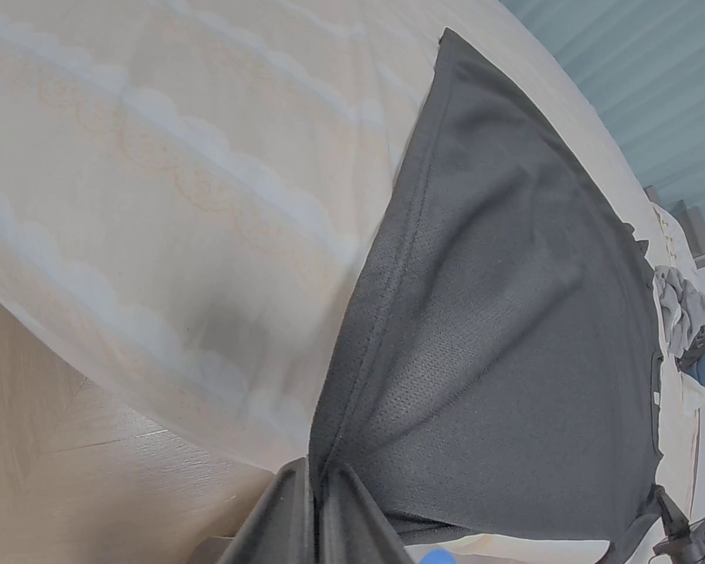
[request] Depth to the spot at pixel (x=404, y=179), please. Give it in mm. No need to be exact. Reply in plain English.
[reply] Seen from the camera, the spot at pixel (x=404, y=179) lies at a depth of 158 millimeters.
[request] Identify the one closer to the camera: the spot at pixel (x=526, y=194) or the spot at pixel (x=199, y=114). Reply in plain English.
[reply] The nearer to the camera, of the spot at pixel (x=526, y=194) and the spot at pixel (x=199, y=114), is the spot at pixel (x=199, y=114).
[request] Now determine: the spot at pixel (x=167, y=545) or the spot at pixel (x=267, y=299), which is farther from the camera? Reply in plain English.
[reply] Of the spot at pixel (x=167, y=545) and the spot at pixel (x=267, y=299), the camera is farther from the spot at pixel (x=167, y=545).
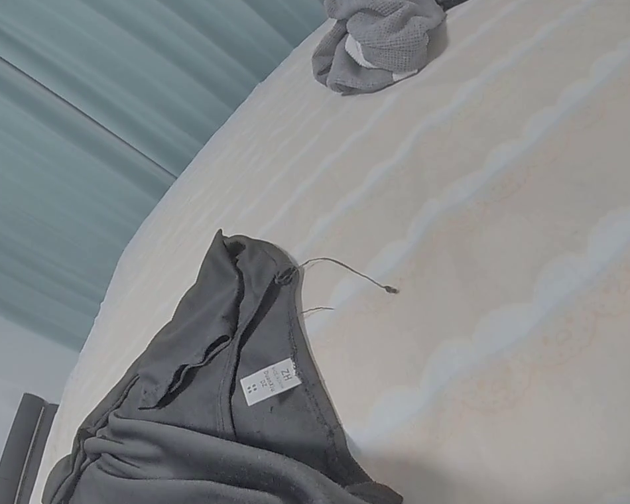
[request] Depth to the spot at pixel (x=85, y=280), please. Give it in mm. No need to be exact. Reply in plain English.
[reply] Seen from the camera, the spot at pixel (x=85, y=280) lies at a depth of 1873 millimeters.
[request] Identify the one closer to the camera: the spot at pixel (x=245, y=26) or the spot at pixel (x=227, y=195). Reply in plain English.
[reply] The nearer to the camera, of the spot at pixel (x=245, y=26) and the spot at pixel (x=227, y=195), is the spot at pixel (x=227, y=195).
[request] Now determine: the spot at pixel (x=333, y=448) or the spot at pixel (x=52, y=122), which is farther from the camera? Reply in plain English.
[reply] Of the spot at pixel (x=333, y=448) and the spot at pixel (x=52, y=122), the camera is farther from the spot at pixel (x=52, y=122).
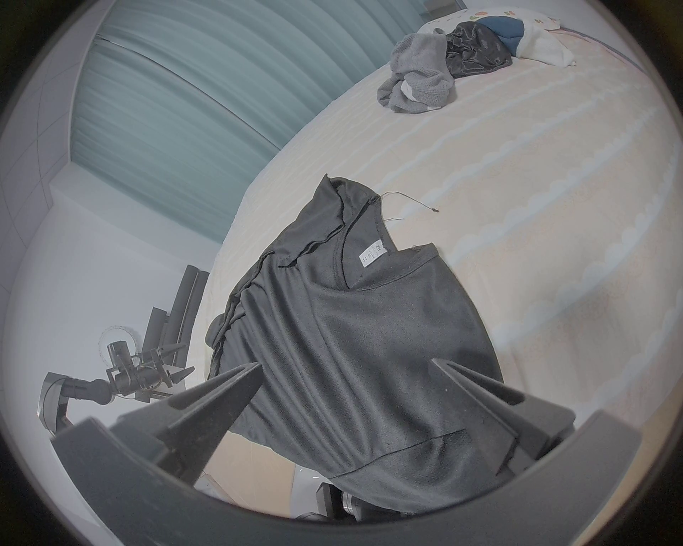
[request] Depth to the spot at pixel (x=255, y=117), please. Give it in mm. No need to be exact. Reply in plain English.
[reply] Seen from the camera, the spot at pixel (x=255, y=117) lies at a depth of 1063 millimeters.
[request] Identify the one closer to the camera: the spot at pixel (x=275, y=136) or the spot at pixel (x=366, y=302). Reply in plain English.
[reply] The nearer to the camera, of the spot at pixel (x=275, y=136) and the spot at pixel (x=366, y=302), is the spot at pixel (x=366, y=302).
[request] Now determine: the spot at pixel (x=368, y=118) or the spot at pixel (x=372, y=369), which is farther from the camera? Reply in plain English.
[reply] Of the spot at pixel (x=368, y=118) and the spot at pixel (x=372, y=369), the camera is farther from the spot at pixel (x=368, y=118).
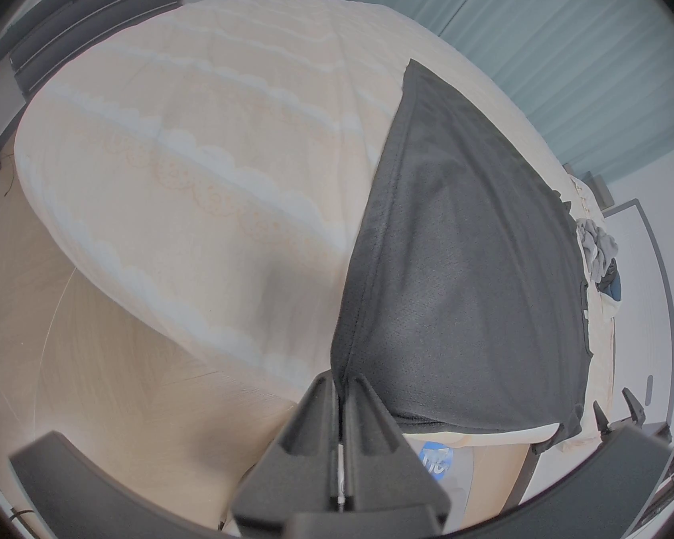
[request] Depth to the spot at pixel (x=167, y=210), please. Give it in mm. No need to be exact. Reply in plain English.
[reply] Seen from the camera, the spot at pixel (x=167, y=210) lies at a depth of 86 millimeters.
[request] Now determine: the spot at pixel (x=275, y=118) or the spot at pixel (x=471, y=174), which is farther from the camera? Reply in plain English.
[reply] Of the spot at pixel (x=275, y=118) and the spot at pixel (x=471, y=174), the camera is farther from the spot at pixel (x=471, y=174).
